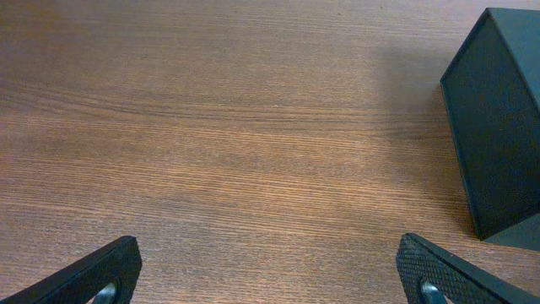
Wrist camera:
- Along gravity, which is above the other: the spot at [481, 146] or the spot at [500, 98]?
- The spot at [500, 98]
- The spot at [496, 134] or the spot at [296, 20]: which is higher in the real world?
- The spot at [496, 134]
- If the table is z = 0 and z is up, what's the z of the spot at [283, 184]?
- 0.0 cm
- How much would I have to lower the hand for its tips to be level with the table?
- 11.2 cm
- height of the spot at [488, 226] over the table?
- 1.8 cm
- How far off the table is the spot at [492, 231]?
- 2.1 cm
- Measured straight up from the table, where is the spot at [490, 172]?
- 3.6 cm
